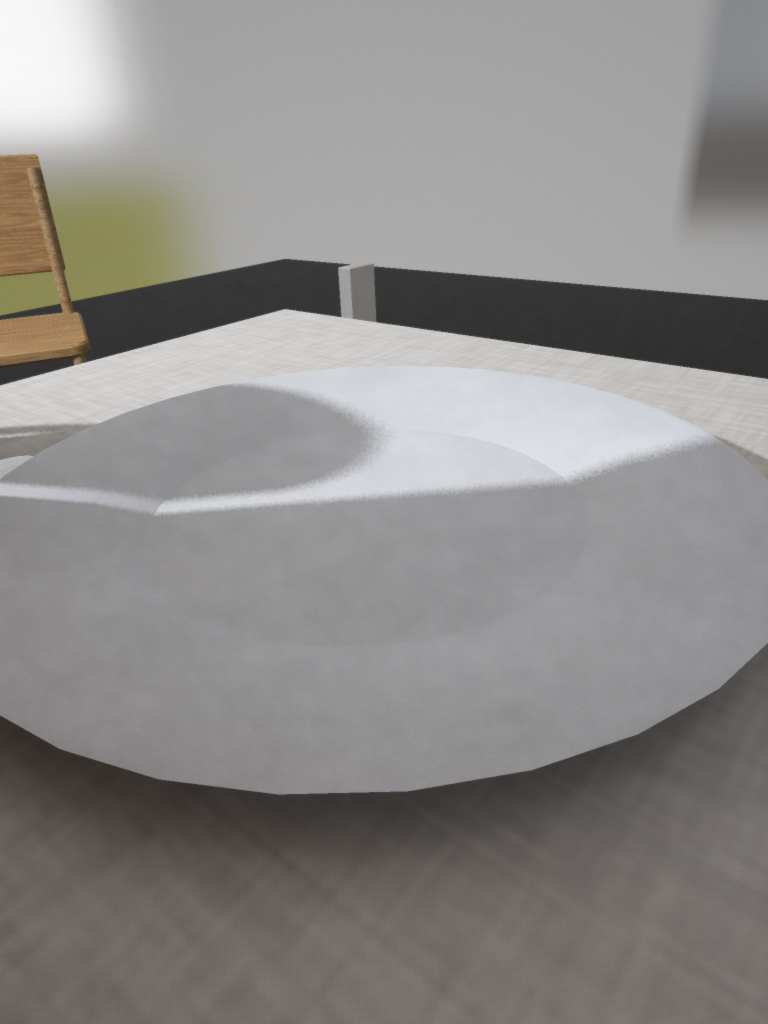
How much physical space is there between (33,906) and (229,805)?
0.036 metres

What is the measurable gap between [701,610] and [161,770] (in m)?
0.122

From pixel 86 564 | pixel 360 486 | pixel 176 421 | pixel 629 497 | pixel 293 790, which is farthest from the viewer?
pixel 176 421

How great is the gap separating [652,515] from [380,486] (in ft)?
0.300

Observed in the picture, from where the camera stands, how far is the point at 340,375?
33.1cm

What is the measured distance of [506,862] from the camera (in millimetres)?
122

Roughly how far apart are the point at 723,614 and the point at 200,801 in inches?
4.74

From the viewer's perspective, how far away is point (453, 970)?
10.6cm

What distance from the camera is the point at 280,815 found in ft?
0.434

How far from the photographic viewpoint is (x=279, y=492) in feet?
0.808

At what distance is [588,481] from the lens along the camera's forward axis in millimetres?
240

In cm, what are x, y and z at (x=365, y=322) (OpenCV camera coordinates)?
(-1.3, -13.5, 49.1)

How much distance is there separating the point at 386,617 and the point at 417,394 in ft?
0.514

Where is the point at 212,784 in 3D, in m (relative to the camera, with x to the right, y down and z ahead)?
(-0.030, 0.047, 0.120)

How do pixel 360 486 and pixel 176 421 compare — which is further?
pixel 176 421

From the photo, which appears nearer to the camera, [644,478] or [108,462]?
[644,478]

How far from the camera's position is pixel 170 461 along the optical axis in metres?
0.265

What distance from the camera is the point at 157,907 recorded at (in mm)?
117

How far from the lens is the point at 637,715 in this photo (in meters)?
0.130

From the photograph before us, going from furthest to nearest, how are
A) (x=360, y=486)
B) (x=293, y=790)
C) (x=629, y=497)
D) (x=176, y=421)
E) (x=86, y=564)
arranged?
(x=176, y=421)
(x=360, y=486)
(x=629, y=497)
(x=86, y=564)
(x=293, y=790)

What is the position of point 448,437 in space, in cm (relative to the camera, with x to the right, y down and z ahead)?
(2.7, -3.1, 28.5)

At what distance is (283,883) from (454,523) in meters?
0.125
